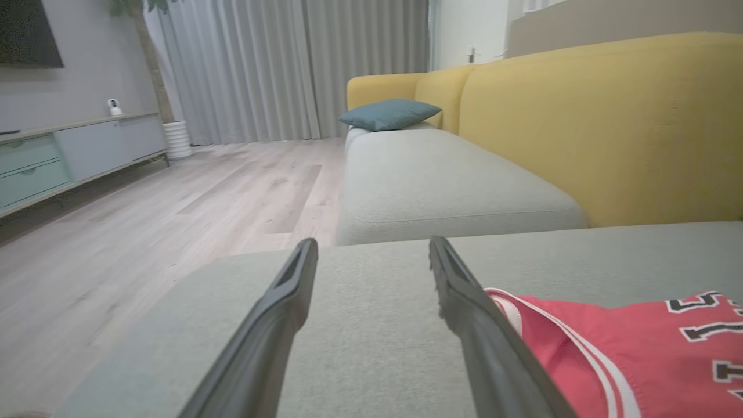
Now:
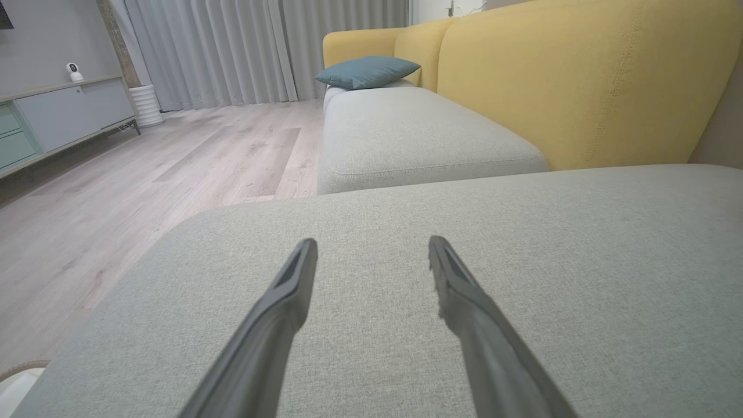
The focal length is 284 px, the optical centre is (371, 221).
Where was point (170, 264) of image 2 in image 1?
[173, 328]
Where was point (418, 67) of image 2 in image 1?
[439, 110]
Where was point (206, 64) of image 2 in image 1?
[237, 103]
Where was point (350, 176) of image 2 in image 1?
[372, 224]
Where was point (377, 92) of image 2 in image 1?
[398, 134]
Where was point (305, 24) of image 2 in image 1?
[330, 68]
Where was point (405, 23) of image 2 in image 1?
[426, 67]
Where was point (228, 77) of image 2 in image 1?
[256, 115]
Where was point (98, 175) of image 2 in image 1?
[125, 204]
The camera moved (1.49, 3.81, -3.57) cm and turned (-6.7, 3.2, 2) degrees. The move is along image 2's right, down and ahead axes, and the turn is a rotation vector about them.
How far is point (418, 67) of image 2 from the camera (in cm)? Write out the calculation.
In image 1: (439, 110)
Lens distortion: small
Corrected for the turn = (439, 110) rotated by (6.7, -3.2, -2) degrees = (421, 69)
Disparity in x = 421 − 418 = 3 px, too small to triangulate
Depth by eye ≈ 169.8 cm
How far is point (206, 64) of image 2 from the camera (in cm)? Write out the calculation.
In image 1: (237, 103)
Lens distortion: small
Corrected for the turn = (237, 103) rotated by (6.7, -3.2, -2) degrees = (203, 63)
Disparity in x = 203 − 206 = -3 px, too small to triangulate
Depth by eye ≈ 321.6 cm
